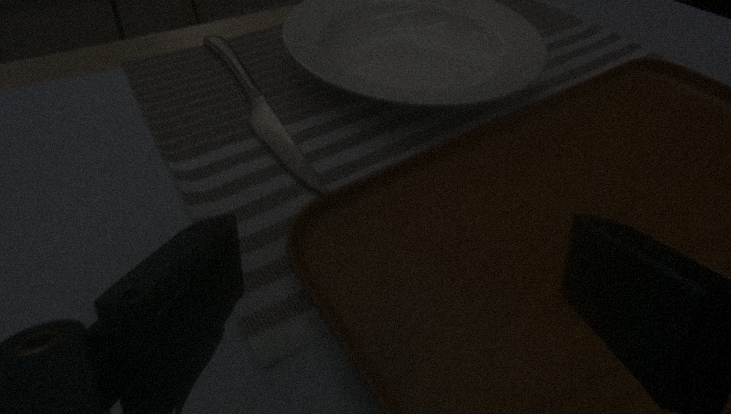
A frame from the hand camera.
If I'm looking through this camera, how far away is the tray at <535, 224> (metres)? 0.215 m
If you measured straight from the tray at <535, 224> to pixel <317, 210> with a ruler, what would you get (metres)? 0.125 m
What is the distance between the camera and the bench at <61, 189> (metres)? 0.222 m
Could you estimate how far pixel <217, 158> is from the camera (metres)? 0.245 m
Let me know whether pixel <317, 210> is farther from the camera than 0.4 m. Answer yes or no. no
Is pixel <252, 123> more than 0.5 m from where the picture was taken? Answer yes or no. no
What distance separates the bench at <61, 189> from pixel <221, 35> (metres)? 0.222 m
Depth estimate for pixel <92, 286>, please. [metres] 0.181 m
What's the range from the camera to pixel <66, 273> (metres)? 0.185 m
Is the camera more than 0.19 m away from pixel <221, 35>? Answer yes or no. yes
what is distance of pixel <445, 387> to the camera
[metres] 0.157 m
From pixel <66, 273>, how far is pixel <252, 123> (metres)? 0.141 m
